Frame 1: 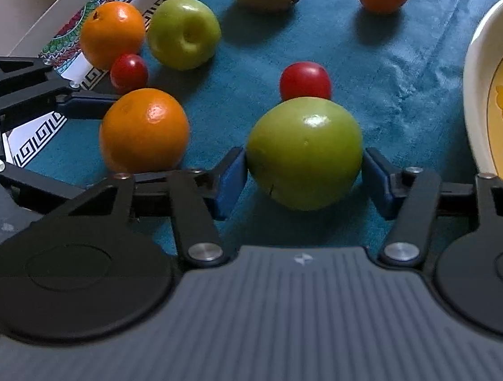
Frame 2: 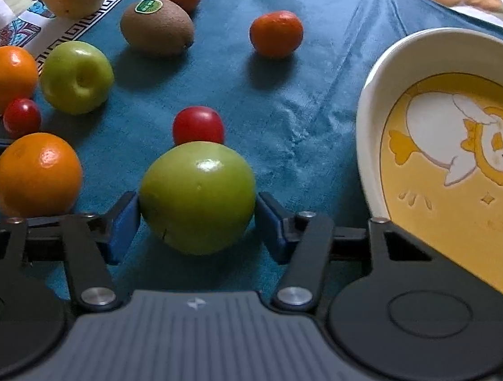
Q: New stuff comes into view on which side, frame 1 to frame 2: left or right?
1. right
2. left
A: 1
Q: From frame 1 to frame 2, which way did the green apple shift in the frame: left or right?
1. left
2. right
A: 1
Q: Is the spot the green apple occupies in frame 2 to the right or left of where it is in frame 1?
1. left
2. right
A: 1
